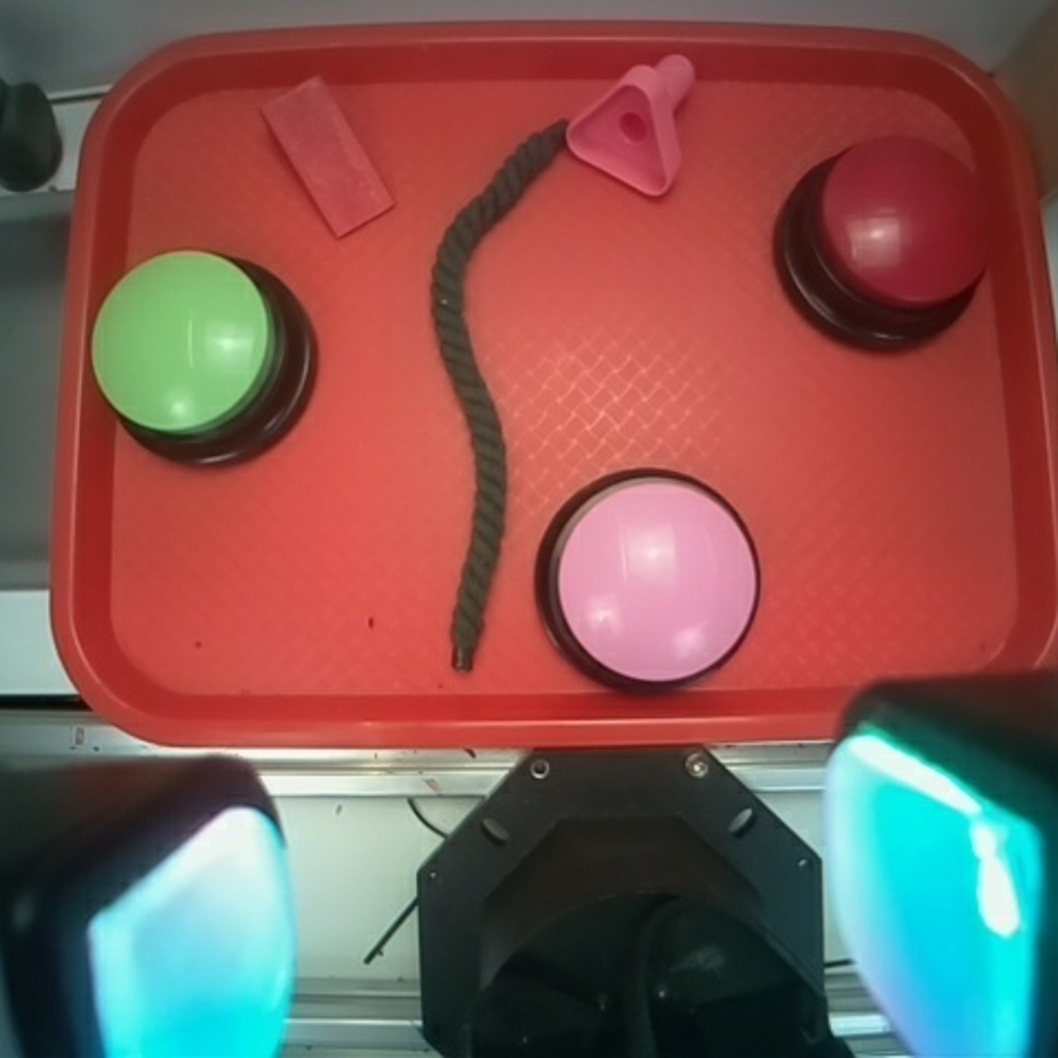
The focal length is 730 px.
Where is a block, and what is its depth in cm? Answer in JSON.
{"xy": [329, 157], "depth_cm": 30.2}
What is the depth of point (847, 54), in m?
0.306
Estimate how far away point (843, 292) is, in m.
0.289
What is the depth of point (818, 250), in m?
0.287
